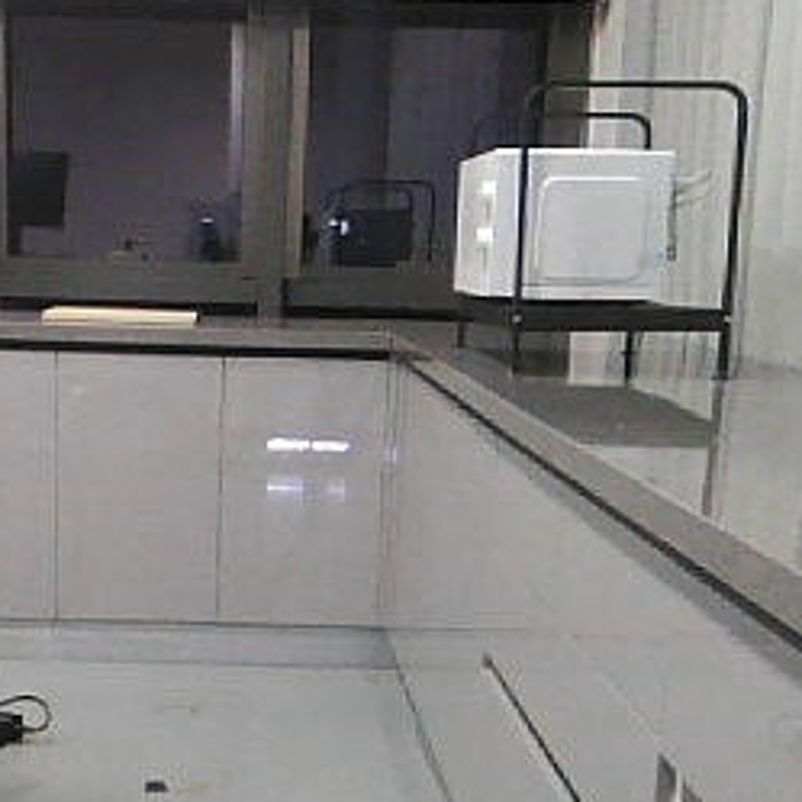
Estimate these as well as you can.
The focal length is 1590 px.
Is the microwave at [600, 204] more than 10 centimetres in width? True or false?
true
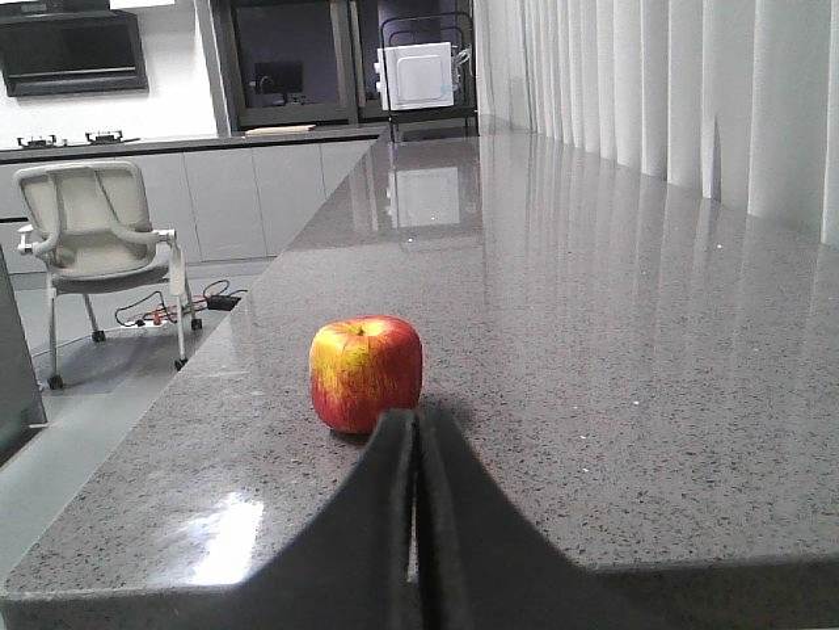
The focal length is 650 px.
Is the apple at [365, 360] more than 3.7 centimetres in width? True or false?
true
